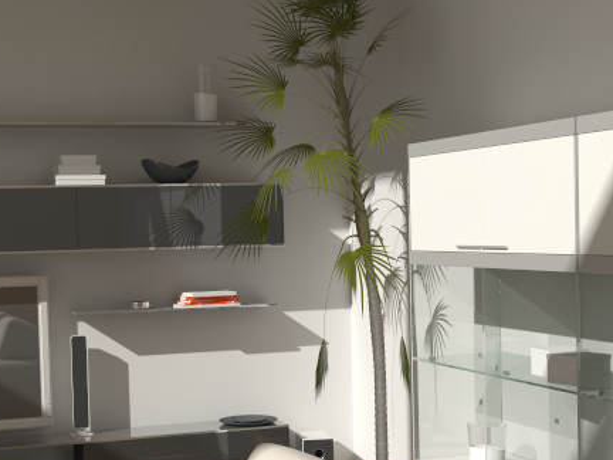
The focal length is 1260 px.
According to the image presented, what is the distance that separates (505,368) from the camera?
4464 mm

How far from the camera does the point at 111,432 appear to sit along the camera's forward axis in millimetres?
6105

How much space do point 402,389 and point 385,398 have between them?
1.25ft

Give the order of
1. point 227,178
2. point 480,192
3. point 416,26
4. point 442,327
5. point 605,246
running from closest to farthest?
1. point 605,246
2. point 480,192
3. point 442,327
4. point 416,26
5. point 227,178

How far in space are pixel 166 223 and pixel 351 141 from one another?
102cm

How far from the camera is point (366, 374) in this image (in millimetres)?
6473

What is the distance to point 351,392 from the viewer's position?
21.8 ft

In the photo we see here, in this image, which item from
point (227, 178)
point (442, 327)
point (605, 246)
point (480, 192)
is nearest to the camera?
point (605, 246)

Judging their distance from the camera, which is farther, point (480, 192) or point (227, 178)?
point (227, 178)

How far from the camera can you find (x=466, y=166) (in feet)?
14.9

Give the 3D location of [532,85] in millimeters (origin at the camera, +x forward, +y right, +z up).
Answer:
(4870, 868, 551)

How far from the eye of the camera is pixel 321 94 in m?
6.61

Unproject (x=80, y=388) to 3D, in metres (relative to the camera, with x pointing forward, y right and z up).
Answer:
(6.03, -1.09, -0.76)

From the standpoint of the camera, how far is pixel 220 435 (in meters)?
6.10

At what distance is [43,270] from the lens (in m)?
6.10

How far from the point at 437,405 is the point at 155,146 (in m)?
2.12

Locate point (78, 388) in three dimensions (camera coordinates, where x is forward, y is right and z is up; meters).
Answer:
(6.03, -1.10, -0.76)

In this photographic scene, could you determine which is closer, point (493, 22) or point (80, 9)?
point (493, 22)

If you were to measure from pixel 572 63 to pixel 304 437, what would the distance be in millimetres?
2579

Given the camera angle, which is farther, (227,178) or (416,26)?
(227,178)

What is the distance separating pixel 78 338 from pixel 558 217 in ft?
9.35

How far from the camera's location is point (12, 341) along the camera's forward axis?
5959 millimetres

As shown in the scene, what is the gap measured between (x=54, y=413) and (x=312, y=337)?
1.39 meters
